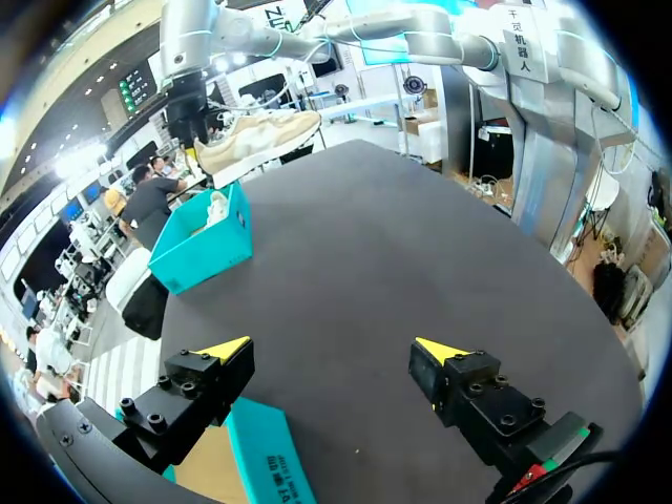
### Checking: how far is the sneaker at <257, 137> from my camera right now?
373 millimeters

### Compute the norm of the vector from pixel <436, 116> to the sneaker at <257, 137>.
2204 millimeters

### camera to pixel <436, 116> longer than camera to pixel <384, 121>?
No

